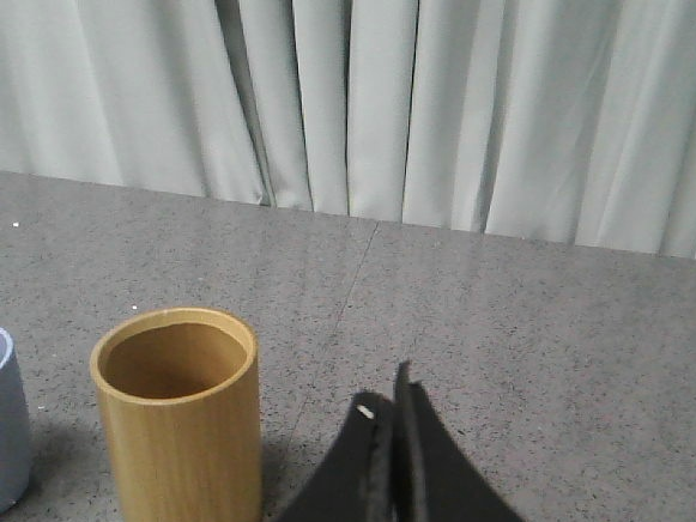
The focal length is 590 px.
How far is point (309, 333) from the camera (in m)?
0.548
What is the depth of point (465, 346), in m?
0.546
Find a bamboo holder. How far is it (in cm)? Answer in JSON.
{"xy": [174, 371], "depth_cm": 34.9}
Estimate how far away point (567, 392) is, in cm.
49.9
